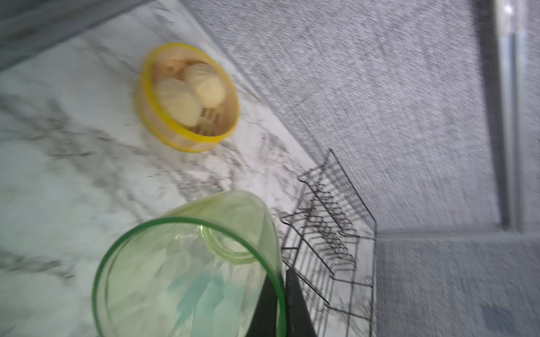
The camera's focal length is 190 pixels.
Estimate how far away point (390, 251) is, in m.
0.915
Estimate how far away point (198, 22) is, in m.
0.439
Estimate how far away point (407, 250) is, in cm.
87.4
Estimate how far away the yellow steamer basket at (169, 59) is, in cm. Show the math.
Physical span ≈ 16.6 cm
Edges: (152, 132), (219, 65)
Span in pixels = √((219 - 152)² + (132 - 65)²) = 95 px
Depth = focal length × physical span / span in pixels = 190 × 16.6 / 95 = 33.2 cm
